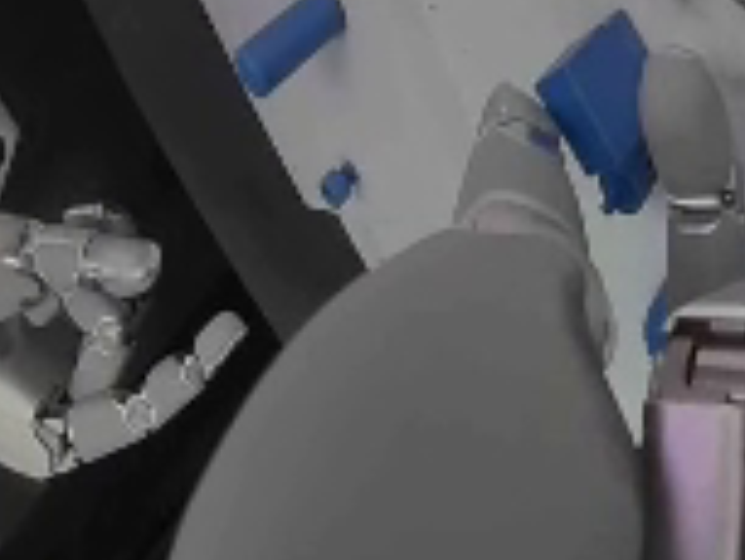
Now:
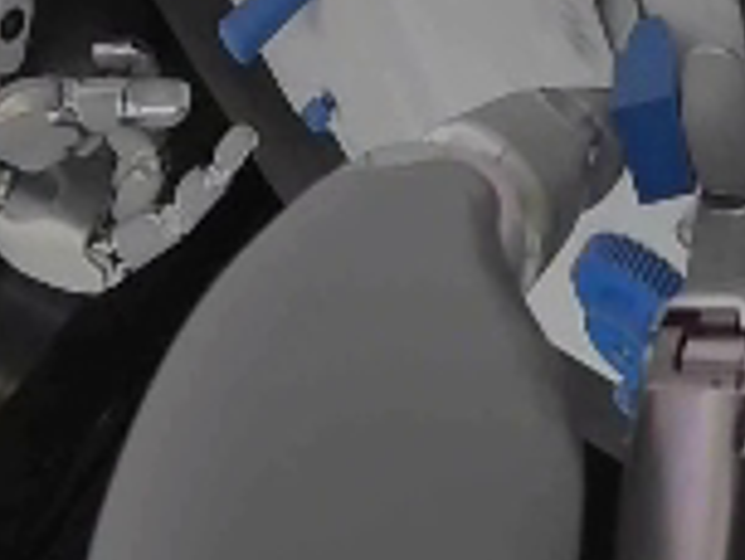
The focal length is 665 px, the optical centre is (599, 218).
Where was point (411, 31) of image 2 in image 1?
[453, 64]
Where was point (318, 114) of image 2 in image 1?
[336, 190]
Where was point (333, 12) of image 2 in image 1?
[360, 54]
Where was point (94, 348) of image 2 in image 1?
[79, 515]
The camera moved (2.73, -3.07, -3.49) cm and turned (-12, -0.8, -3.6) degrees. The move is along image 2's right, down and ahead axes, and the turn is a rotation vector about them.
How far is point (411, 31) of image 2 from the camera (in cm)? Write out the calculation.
Same point in image 1: (453, 64)
Lens distortion: too large to triangulate
Depth ≈ 23.0 cm
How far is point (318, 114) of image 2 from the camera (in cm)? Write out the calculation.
Same point in image 1: (336, 190)
Lens distortion: too large to triangulate
Depth ≈ 28.8 cm
